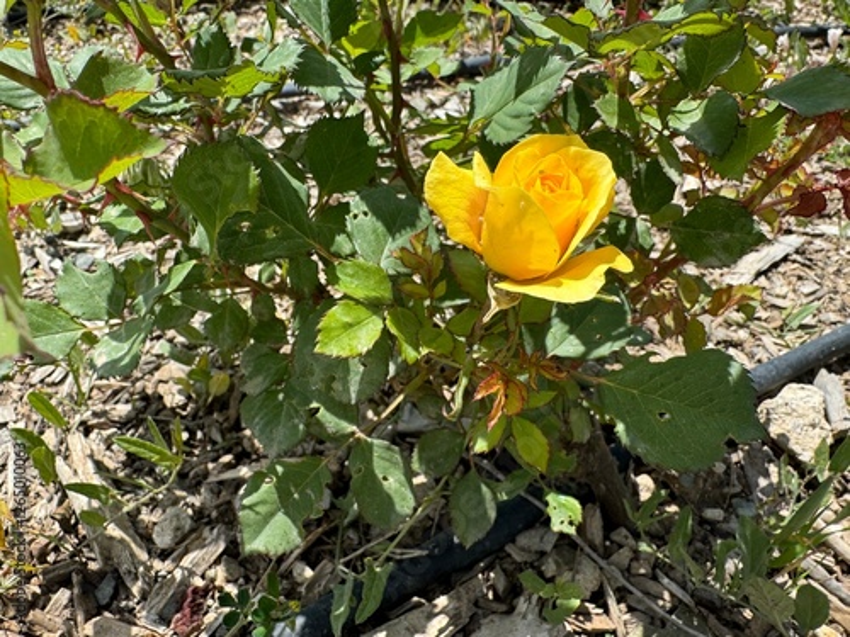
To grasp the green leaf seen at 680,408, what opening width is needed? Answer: 4.0 cm
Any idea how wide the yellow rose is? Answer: 6.7 cm
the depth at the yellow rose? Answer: 38.5 cm
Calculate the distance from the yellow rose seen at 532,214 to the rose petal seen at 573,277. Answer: 2.6 cm
